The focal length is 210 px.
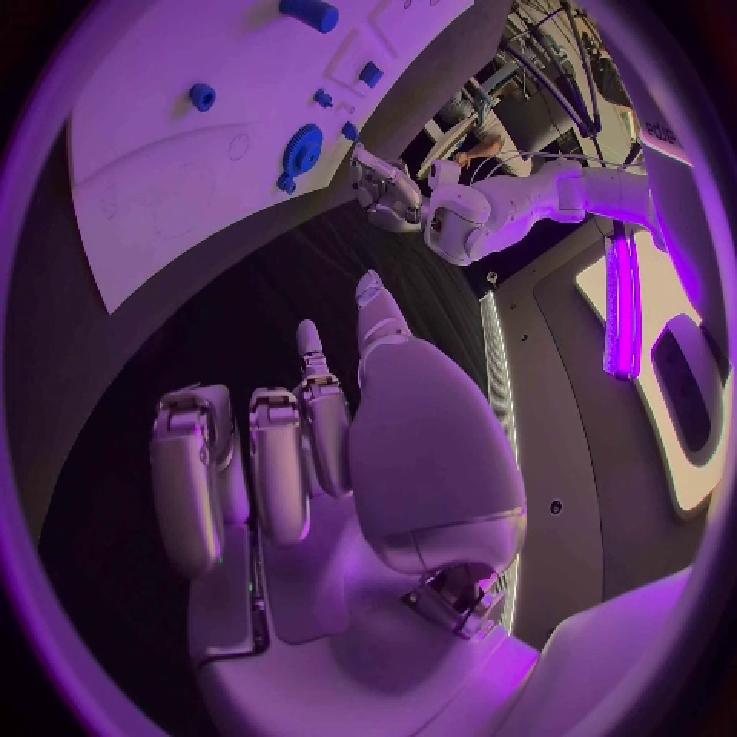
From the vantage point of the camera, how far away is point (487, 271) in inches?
84.45

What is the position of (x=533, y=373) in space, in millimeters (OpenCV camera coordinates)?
(1381, 39, 1339)

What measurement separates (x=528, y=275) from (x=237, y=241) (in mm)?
2778

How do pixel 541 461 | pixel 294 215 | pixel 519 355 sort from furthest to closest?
1. pixel 519 355
2. pixel 541 461
3. pixel 294 215

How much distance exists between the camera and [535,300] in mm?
1657

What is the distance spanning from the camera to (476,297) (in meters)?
2.277

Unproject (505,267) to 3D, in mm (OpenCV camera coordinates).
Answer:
(1754, -983, 2071)

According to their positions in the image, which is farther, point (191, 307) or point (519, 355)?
point (519, 355)

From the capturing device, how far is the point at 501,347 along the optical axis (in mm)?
1764

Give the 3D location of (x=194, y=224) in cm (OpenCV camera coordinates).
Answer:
(-16.5, -11.2, 14.4)

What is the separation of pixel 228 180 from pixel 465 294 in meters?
2.355

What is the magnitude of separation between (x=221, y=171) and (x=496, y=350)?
7.240 feet

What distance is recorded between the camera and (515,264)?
202.3 centimetres

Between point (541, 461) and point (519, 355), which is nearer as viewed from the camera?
point (541, 461)

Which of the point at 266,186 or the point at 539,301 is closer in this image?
the point at 266,186

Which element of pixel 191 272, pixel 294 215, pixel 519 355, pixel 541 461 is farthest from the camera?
pixel 519 355

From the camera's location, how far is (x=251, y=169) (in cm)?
16.1

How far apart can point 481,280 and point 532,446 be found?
172.8 cm

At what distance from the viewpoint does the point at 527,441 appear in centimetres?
113.4

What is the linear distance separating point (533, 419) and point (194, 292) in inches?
70.16

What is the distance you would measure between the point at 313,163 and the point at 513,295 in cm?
253.1

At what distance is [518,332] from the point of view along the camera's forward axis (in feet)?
5.475

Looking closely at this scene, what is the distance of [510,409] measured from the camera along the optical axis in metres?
1.372
